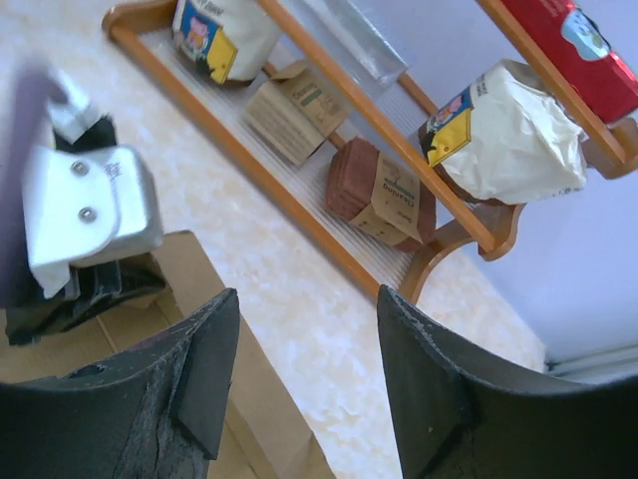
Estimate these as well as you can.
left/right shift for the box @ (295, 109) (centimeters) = 2.4 left
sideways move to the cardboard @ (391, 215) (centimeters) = 9.5 right
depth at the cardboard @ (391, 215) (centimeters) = 48.8
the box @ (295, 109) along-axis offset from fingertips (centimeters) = 35.0
